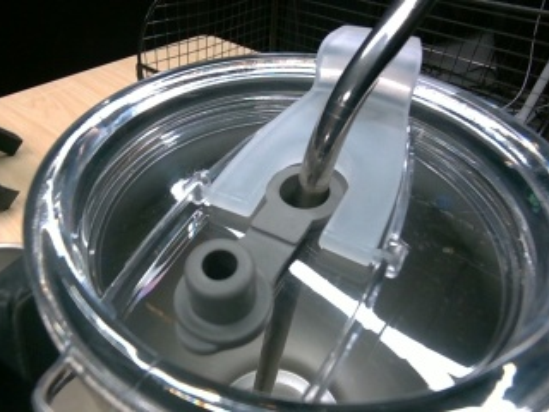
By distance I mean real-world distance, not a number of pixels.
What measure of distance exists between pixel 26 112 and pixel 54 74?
0.849m

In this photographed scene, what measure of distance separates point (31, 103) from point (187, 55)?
0.266 meters

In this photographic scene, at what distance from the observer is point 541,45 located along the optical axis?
1655 mm

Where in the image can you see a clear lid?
(302, 213)

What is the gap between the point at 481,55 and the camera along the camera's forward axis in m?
1.995

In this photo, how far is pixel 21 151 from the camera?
0.391m

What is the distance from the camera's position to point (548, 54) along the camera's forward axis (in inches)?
65.45

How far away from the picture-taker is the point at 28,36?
3.401 ft

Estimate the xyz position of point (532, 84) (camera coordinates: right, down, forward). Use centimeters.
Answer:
(120.7, -56.7, 180.6)

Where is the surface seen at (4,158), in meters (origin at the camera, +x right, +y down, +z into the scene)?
(-0.289, -0.051, 0.380)

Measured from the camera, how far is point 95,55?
4.051ft

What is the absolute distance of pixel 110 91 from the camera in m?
0.505

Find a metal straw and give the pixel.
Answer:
(354, 78)

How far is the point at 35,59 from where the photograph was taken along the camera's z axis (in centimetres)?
107.5
